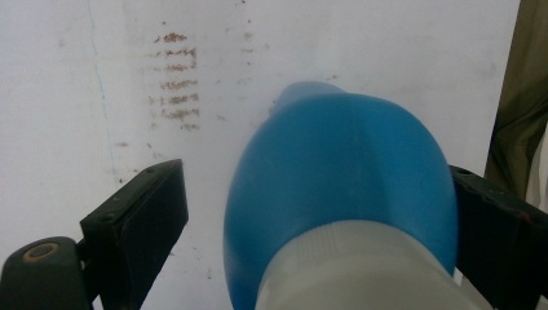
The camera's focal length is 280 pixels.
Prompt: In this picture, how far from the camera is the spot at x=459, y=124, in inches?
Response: Its depth is about 8.2 inches.

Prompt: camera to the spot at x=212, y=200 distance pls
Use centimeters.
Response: The spot at x=212, y=200 sits about 23.4 centimeters away.

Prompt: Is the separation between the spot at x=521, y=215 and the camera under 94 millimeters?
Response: yep

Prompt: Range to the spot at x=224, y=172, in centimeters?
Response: I'd estimate 22.7 centimeters.

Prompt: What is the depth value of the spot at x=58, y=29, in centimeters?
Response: Depth: 20.6 centimeters.

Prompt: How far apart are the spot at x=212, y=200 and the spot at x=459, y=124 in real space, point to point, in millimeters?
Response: Estimated: 201 millimeters.

